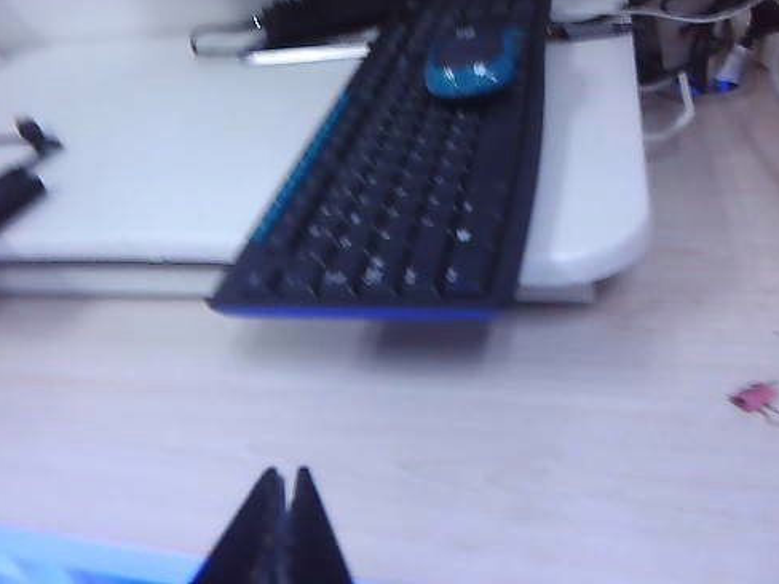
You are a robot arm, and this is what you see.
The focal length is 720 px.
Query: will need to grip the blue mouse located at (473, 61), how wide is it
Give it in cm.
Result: 5.4 cm
